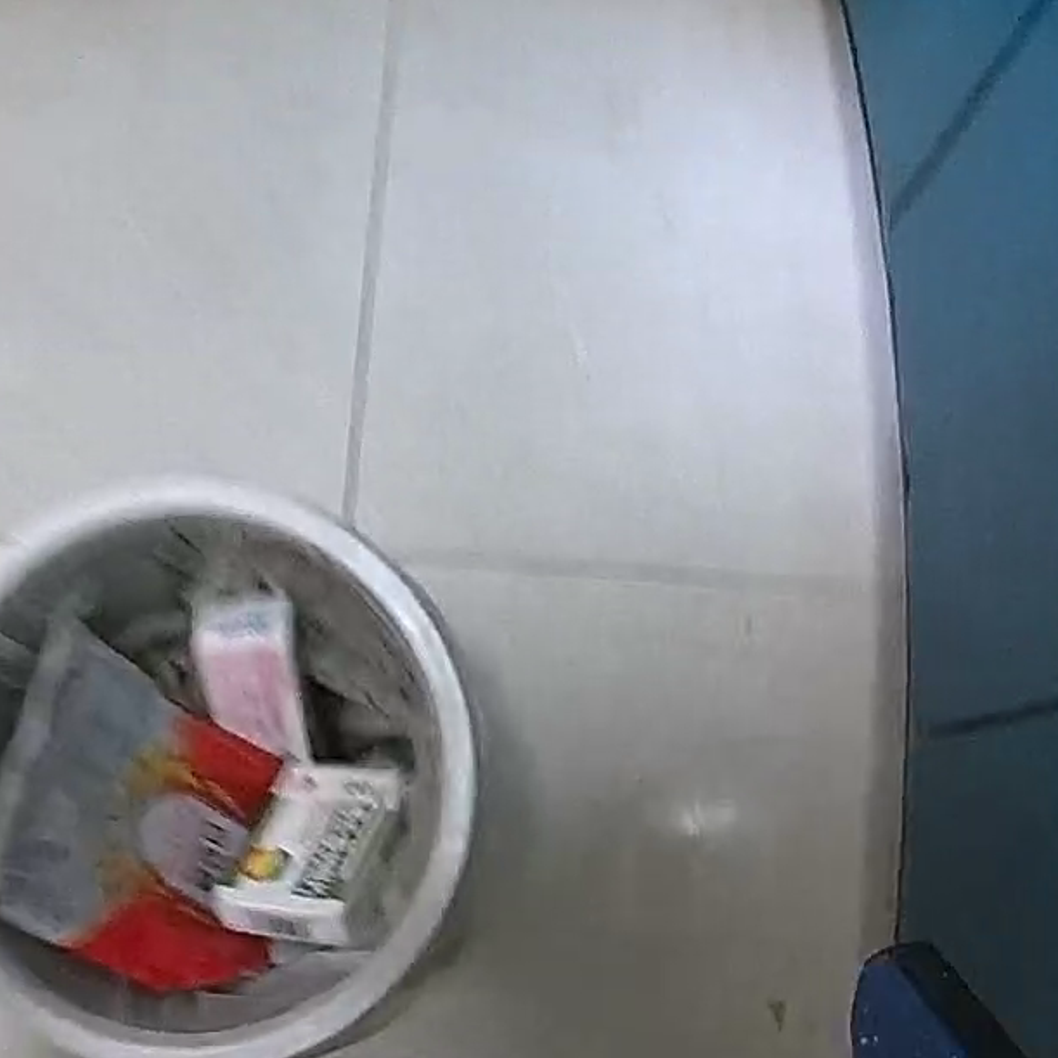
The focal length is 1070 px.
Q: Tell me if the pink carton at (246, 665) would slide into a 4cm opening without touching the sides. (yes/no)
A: No.
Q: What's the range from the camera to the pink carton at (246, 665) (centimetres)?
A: Maybe 51.1cm.
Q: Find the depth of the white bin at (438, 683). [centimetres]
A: It's about 41.9cm away.
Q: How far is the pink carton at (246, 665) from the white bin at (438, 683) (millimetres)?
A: About 128mm, straight-line.
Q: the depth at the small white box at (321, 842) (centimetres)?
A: It's roughly 50.5cm from the lens.
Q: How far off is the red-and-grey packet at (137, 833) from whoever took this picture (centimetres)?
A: 48.7cm.
